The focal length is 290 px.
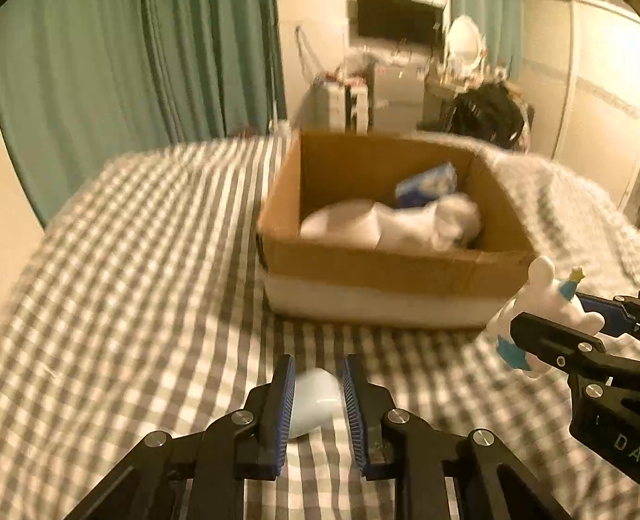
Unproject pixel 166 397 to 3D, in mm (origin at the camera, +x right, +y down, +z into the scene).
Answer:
(-87, 75, 130)

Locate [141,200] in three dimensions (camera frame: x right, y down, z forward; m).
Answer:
(-0.190, -0.068, 0.259)

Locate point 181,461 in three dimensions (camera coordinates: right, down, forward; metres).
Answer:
(-0.038, 0.053, 0.056)

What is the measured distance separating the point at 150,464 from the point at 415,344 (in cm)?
21.9

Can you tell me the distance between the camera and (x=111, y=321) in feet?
0.531

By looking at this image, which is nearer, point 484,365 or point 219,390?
point 219,390

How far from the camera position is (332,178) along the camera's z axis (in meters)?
0.323

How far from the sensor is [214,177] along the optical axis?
1.125 feet

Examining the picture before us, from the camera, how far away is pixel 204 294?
212 millimetres

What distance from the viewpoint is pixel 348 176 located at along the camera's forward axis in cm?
31.9

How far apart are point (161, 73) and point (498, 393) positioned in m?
2.188

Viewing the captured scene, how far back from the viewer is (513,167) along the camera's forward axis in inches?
14.70

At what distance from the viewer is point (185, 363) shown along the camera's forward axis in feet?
0.507

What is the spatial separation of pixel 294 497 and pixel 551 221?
1.259 feet

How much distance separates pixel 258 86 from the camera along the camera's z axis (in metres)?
1.785

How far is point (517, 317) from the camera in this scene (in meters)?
0.110

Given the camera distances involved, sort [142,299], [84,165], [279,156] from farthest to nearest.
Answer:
[84,165], [279,156], [142,299]

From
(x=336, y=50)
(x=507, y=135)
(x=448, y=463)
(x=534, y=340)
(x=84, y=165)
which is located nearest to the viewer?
(x=448, y=463)

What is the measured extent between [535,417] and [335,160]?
30.7cm

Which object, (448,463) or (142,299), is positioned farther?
(142,299)

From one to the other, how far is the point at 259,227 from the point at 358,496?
0.593ft

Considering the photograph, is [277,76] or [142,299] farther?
[277,76]

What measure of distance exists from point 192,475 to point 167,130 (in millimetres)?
2157
